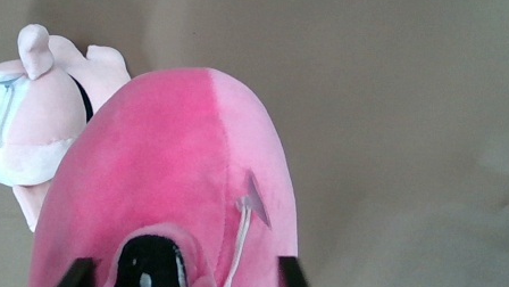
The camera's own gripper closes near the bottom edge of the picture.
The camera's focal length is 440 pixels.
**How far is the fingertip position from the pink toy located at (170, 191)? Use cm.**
3.1 cm

